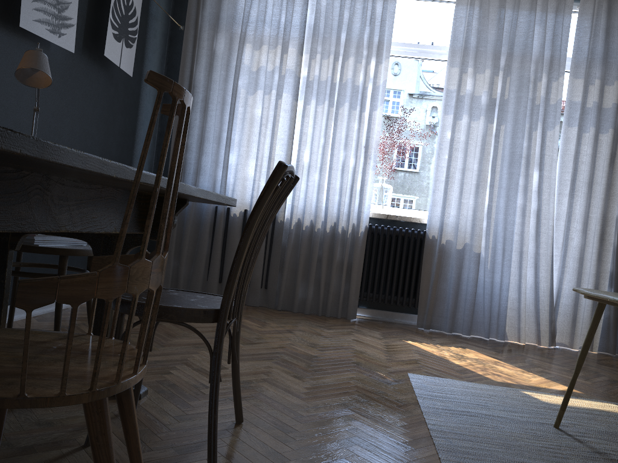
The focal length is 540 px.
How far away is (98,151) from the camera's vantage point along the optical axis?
3.45 m

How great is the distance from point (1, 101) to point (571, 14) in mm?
3796

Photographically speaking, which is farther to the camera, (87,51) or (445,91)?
(445,91)

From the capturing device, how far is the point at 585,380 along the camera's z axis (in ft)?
9.63

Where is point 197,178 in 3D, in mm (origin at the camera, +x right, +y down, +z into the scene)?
(-870, -479, 4181)

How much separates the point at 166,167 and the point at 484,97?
2.55 metres

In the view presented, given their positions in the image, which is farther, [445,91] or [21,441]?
[445,91]

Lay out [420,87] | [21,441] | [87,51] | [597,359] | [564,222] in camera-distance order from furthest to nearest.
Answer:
[420,87]
[564,222]
[597,359]
[87,51]
[21,441]

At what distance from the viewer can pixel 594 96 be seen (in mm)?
3914

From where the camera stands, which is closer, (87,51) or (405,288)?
(87,51)

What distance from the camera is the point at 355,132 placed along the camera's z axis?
4.06 metres

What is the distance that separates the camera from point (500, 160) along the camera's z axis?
12.9 feet

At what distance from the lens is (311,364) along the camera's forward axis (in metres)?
2.57

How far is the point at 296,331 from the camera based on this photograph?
3.34 m

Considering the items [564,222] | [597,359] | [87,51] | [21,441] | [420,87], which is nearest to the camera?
[21,441]

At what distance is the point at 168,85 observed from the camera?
2.72 feet

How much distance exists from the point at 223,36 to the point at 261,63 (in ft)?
1.19

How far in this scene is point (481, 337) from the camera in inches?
157

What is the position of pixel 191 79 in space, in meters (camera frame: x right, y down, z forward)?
(-0.91, -1.25, 4.17)

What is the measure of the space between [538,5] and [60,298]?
421 cm

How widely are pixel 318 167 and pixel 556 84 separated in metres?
1.83

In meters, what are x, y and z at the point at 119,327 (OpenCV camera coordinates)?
(-0.51, 0.24, 1.45)

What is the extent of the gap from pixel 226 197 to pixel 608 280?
3.22 meters
